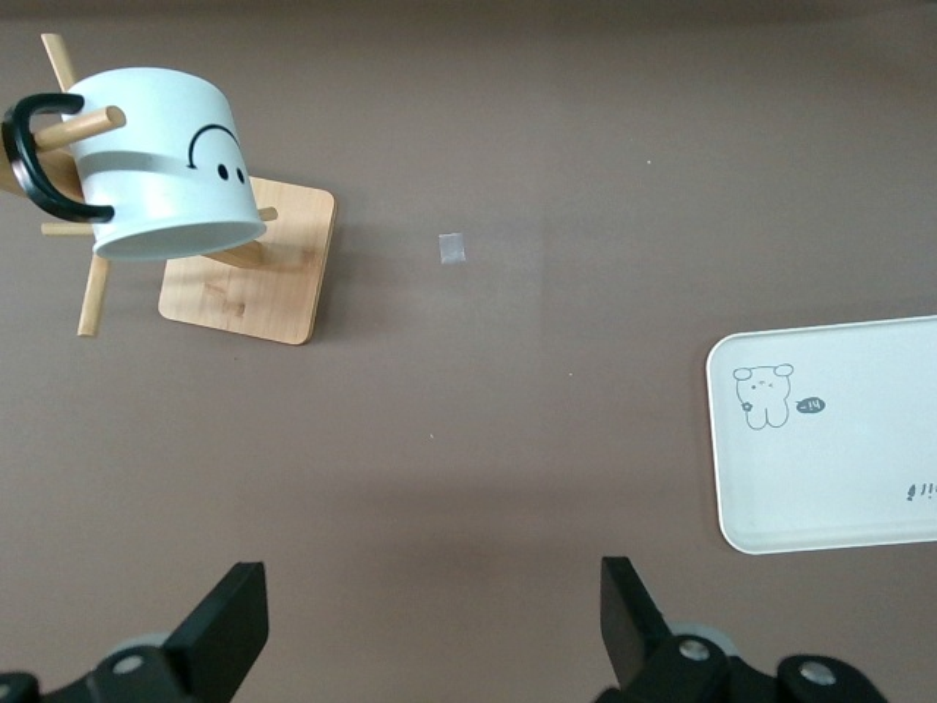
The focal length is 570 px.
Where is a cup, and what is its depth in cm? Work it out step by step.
Pixel: (167, 191)
Edge pixels: (32, 200), (237, 139)
Size in the image = sqrt((237 - 32)**2 + (200 - 139)**2) = 214 px
Physical size ~ 11.0 cm
Distance = focal length * physical size / size in the image = 570 * 11.0 / 214 = 29.3 cm
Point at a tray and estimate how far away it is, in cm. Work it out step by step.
Pixel: (824, 410)
Edge pixels: (820, 326), (837, 547)
Size in the image = sqrt((837 - 820)**2 + (547 - 326)**2) = 222 px
Physical size ~ 22.0 cm
Distance = focal length * physical size / size in the image = 570 * 22.0 / 222 = 56.5 cm
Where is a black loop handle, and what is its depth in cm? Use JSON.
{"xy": [37, 186], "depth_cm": 26.1}
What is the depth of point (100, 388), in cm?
59.4
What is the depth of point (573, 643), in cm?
57.4
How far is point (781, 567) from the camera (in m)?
0.56
